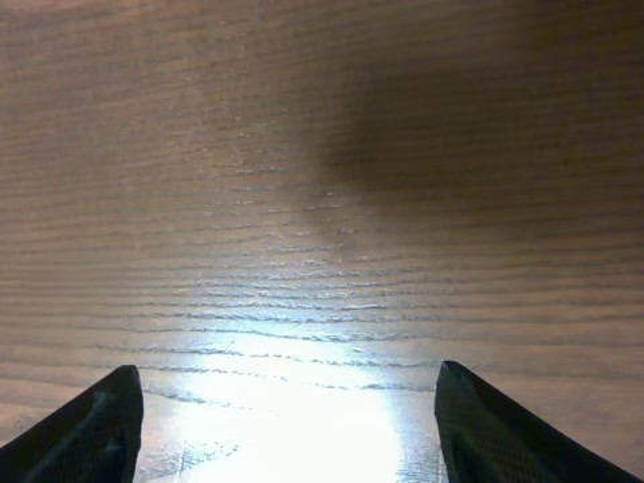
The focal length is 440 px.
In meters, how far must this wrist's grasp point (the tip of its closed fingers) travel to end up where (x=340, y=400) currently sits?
0.091

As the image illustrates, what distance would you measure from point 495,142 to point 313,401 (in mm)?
124

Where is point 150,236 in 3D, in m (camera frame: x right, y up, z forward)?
(-0.074, 0.002, 0.182)

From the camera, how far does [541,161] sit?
164mm

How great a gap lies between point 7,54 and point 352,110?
156 mm

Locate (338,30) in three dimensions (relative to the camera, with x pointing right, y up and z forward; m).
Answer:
(0.006, 0.081, 0.167)

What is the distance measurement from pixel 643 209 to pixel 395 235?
0.283 feet

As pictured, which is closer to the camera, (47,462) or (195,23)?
(47,462)

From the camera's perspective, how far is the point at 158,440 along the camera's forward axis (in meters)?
0.189

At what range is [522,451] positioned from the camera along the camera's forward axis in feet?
0.212

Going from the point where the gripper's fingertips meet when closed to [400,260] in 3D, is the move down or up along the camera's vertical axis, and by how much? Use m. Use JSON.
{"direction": "up", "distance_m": 0.027}

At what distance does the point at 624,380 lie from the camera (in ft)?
0.550

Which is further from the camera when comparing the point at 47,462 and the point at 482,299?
the point at 482,299

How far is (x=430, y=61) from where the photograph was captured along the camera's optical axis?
0.543ft

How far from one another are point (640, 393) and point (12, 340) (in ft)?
0.862

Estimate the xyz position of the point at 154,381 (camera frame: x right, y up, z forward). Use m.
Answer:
(-0.074, -0.062, 0.187)

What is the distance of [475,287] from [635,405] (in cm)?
7.0

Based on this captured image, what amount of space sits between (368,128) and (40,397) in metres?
0.192

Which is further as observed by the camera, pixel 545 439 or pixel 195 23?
pixel 195 23

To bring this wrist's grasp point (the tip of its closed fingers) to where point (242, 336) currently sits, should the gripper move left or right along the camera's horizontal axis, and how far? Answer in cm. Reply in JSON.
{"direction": "left", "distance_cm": 2.6}

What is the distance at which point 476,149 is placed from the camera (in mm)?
166

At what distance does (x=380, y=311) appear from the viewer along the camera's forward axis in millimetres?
175

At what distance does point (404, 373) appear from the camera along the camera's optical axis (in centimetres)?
17.6

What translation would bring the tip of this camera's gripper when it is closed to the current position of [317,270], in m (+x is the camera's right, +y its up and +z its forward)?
(0.006, 0.023, 0.081)

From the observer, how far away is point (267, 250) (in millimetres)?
177
